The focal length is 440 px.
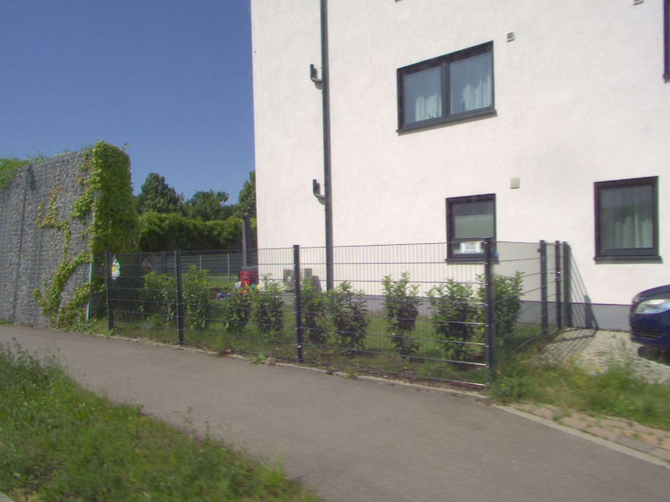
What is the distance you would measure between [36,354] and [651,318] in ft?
27.5

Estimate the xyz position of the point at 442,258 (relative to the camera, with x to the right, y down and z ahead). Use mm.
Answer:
(2251, 161, 9035)

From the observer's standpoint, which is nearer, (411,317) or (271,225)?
(411,317)

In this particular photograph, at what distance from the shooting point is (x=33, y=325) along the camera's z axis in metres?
10.1

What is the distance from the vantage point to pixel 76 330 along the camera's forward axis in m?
9.05

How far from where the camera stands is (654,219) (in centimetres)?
684

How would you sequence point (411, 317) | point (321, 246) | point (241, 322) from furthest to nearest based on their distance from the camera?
point (321, 246) → point (241, 322) → point (411, 317)

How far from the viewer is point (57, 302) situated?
989 centimetres

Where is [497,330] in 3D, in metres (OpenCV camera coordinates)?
(1.65, 0.77, 4.32)

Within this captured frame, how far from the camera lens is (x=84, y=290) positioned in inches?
368

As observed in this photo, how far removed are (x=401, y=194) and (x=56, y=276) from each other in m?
7.52

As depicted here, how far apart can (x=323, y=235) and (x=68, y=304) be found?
18.5 feet

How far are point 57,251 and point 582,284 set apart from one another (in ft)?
35.5

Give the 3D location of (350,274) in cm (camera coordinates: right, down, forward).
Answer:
(39, 54, 1060)

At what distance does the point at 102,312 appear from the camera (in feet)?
30.9

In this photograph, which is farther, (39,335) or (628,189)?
(39,335)

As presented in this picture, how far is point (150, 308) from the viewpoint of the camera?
863 centimetres

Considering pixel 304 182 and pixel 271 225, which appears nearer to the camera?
pixel 304 182

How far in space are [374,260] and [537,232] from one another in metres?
3.68

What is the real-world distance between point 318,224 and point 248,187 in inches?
2121

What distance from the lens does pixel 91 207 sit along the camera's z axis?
9.56 meters

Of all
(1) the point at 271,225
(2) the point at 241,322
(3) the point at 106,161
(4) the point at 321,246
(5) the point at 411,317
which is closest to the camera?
(5) the point at 411,317

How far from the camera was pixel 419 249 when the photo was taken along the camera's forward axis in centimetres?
942
